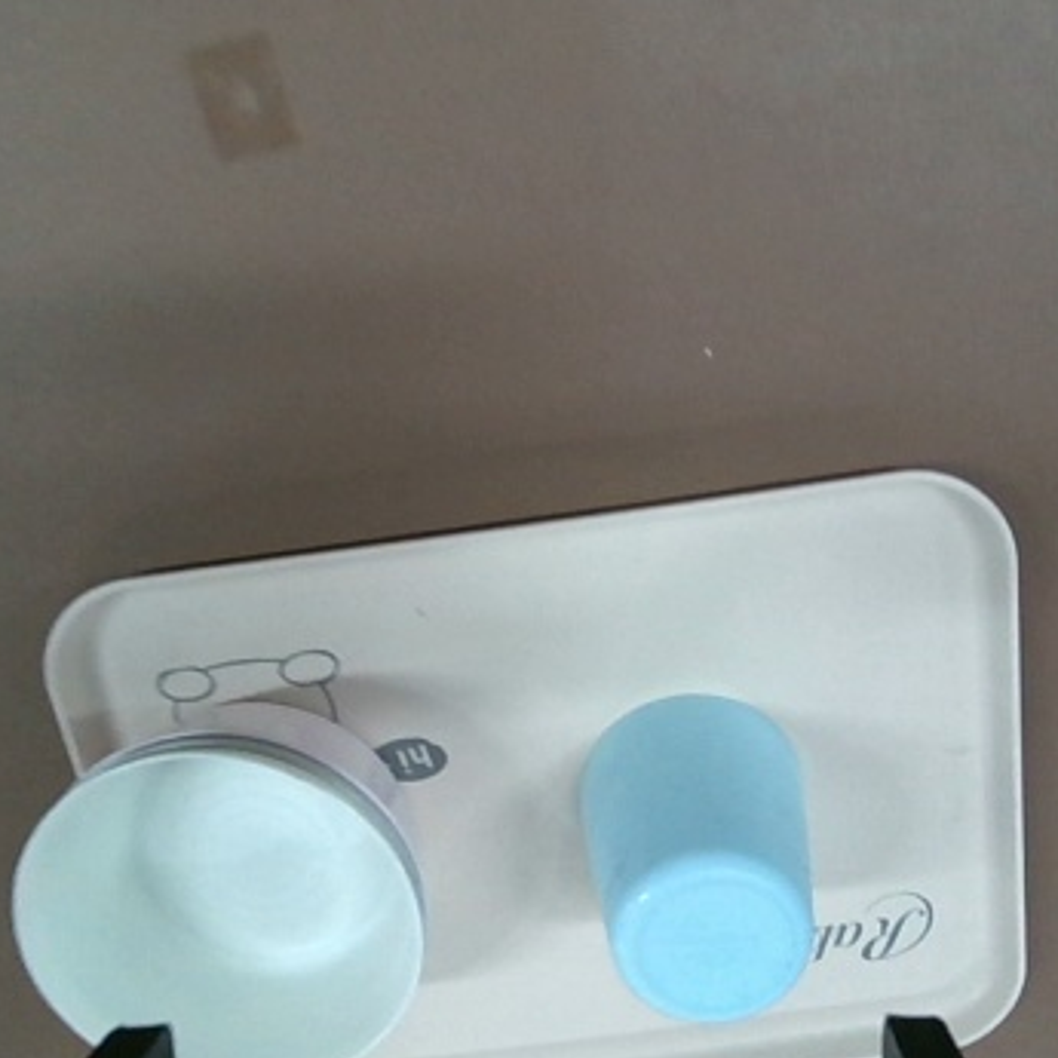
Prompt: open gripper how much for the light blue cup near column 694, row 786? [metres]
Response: 0.061 m

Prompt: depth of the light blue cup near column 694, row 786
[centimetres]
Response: 34.6 cm

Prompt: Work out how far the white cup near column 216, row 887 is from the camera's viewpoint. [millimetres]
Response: 393 mm

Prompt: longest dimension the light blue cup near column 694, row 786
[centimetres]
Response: 10.0 cm

